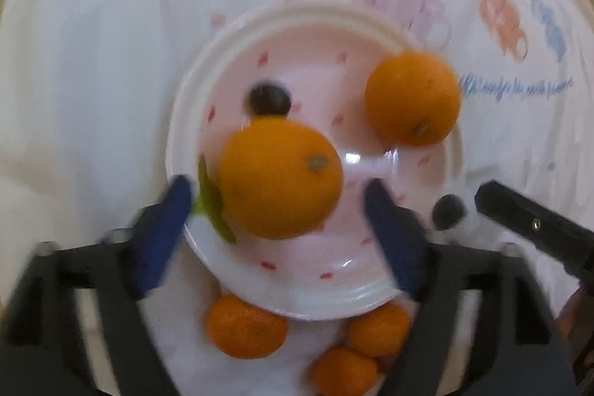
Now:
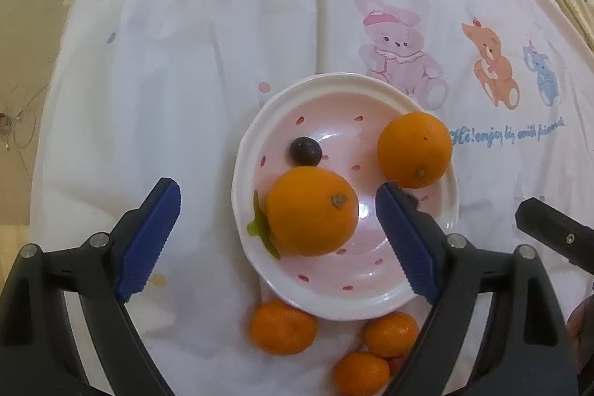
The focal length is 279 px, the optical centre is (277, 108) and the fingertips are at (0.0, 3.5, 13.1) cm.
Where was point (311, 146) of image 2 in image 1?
[277, 94]
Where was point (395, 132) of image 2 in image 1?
[389, 76]
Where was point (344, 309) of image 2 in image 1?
[321, 304]
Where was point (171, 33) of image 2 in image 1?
out of view
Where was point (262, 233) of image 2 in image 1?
[211, 210]
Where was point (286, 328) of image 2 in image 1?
[246, 330]
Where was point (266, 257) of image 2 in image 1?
[217, 242]
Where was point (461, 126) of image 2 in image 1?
[468, 73]
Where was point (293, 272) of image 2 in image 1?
[255, 260]
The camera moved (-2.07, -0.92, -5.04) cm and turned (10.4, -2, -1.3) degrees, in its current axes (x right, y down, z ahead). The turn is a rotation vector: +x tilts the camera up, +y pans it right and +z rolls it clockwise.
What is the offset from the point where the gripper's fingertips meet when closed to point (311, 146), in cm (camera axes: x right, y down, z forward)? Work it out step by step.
Same point in image 1: (277, 94)
Lens distortion: small
With the camera's turn undone = (277, 94) rotated by (-10.4, 2, 1.3) degrees = (287, 145)
Disparity in x = 287 - 311 = -24 px
Pixels from centre = 287 - 277 = 10 px
Depth = (focal length × move right - pixels from centre × move ahead) / disparity = (279 × (-2.07) - 10 × (-5.04)) / (-24) = (-577.53 - (-50.4)) / (-24) = -527.13 / (-24) = 22.0 cm
Right of the camera = (x - centre x) × depth / focal length = (311 - 277) × 22.0 / 279 = 2.7 cm
Down from the camera = (y - centre y) × depth / focal length = (146 - 108) × 22.0 / 279 = 3.0 cm
From the fingertips = (right, down, depth) - fingertips = (2.7, 3.0, 22.0) - (0.0, 3.5, 13.1) = (2.7, -0.5, 8.9) cm
Between the fingers? no
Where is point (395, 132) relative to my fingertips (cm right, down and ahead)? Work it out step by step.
Same point in image 1: (389, 76)
Lens distortion: small
With the camera's turn undone = (389, 76) rotated by (-10.4, 2, 1.3) degrees = (400, 129)
Disparity in x = 400 - 395 = 5 px, too small to triangulate
Depth by eye ≈ 20.3 cm
Right of the camera ≈ 9.2 cm
Down from the camera ≈ 1.8 cm
From the fingertips = (right, down, depth) - fingertips = (9.2, 1.8, 20.3) - (0.0, 3.5, 13.1) = (9.2, -1.7, 7.2) cm
Between the fingers? no
